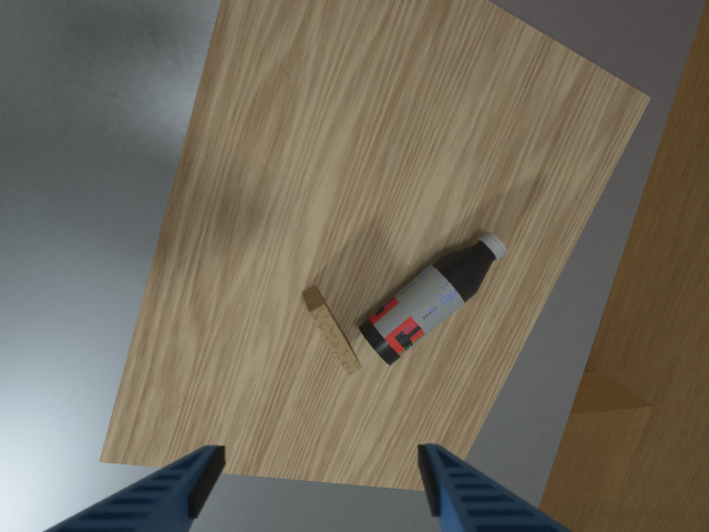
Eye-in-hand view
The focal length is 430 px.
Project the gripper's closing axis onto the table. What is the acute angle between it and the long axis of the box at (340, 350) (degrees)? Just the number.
64
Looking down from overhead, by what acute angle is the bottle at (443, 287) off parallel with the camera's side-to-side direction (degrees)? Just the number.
38
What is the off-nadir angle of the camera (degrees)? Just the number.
25
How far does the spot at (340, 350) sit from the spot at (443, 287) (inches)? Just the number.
5
